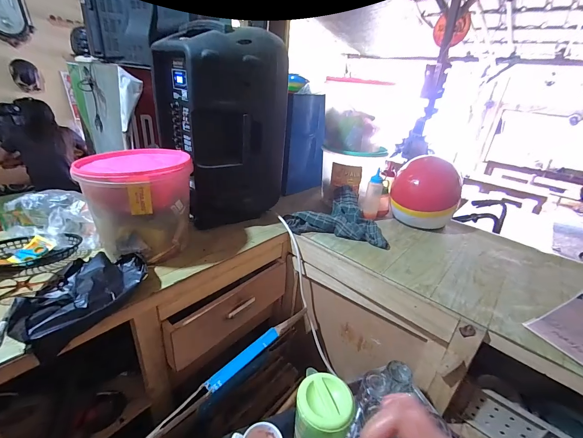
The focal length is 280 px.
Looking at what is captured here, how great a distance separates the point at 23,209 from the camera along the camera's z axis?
74.7cm

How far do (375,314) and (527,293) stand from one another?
1.259 feet

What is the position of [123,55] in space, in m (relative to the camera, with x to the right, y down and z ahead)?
(-0.727, -0.708, 1.207)

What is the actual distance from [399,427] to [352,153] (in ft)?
3.066

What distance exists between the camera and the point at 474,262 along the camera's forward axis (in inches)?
33.74

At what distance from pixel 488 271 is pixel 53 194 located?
125.5 cm

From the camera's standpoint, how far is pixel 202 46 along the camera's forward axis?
0.687 meters

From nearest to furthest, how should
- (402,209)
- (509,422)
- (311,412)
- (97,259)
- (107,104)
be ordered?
1. (311,412)
2. (97,259)
3. (509,422)
4. (402,209)
5. (107,104)

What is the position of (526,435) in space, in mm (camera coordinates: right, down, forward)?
(560, 514, 662)

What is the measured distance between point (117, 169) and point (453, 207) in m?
1.029

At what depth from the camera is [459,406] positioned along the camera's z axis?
74.8 cm

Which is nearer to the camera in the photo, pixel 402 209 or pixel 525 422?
pixel 525 422

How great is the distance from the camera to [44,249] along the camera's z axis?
27.67 inches

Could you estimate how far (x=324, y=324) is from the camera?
967 mm

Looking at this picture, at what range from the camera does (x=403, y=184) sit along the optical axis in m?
1.033

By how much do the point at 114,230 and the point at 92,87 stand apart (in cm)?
91.6

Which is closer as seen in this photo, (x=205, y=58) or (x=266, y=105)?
(x=205, y=58)

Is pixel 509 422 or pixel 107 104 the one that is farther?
pixel 107 104

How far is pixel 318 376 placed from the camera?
1.890 feet

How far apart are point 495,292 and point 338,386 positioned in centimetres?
47.9

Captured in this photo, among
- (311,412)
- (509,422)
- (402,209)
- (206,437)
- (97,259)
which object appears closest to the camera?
(311,412)

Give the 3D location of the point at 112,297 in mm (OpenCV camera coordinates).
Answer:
(-347, 152, 540)

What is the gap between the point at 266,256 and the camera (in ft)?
2.877
